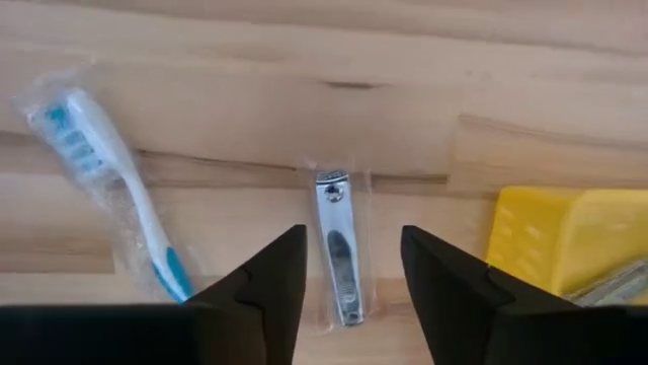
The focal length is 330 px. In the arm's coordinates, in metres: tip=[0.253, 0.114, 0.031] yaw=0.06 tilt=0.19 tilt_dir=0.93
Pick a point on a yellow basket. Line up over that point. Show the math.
Yellow basket: at (562, 243)
Spot straight below the gripper: (341, 215)
Error right in the picture: about 0.061 m
Error up in the picture: about 0.003 m
Picture right, in the arm's axes = (cos(yaw), sin(yaw)) = (cos(0.06), sin(0.06)) = (0.998, 0.060)
Picture up, in the arm's axes = (-sin(yaw), cos(yaw)) = (-0.060, 0.998)
Move = error right * picture right + error up * picture up = 0.061 * (0.998, 0.060) + 0.003 * (-0.060, 0.998) = (0.061, 0.007) m
Target = tip + move = (0.253, 0.114) + (0.061, 0.007) = (0.314, 0.121) m
Length of the move = sqrt(0.061^2 + 0.007^2) = 0.061 m
Lined up before moving (within 0.02 m)? 0.061 >= 0.02, so no
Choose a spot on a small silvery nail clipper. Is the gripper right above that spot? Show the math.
Small silvery nail clipper: at (336, 246)
Spot straight below the gripper: (341, 215)
Error right in the picture: about -0.001 m
Error up in the picture: about -0.015 m
Picture right, in the arm's axes = (cos(yaw), sin(yaw)) = (cos(0.06), sin(0.06)) = (0.998, 0.060)
Picture up, in the arm's axes = (-sin(yaw), cos(yaw)) = (-0.060, 0.998)
Move = error right * picture right + error up * picture up = -0.001 * (0.998, 0.060) + (-0.015) * (-0.060, 0.998) = (0.000, -0.015) m
Target = tip + move = (0.253, 0.114) + (0.000, -0.015) = (0.253, 0.099) m
Length of the move = sqrt(0.000^2 + (-0.015)^2) = 0.015 m
Lined up (within 0.02 m)? 0.015 < 0.02, so yes
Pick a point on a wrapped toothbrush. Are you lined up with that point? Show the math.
Wrapped toothbrush: at (119, 193)
Spot straight below the gripper: (341, 215)
Error right in the picture: about -0.094 m
Error up in the picture: about 0.011 m
Picture right, in the arm's axes = (cos(yaw), sin(yaw)) = (cos(0.06), sin(0.06)) = (0.998, 0.060)
Picture up, in the arm's axes = (-sin(yaw), cos(yaw)) = (-0.060, 0.998)
Move = error right * picture right + error up * picture up = -0.094 * (0.998, 0.060) + 0.011 * (-0.060, 0.998) = (-0.094, 0.005) m
Target = tip + move = (0.253, 0.114) + (-0.094, 0.005) = (0.159, 0.119) m
Length of the move = sqrt((-0.094)^2 + 0.005^2) = 0.094 m
Lined up (within 0.02 m)? 0.094 >= 0.02, so no
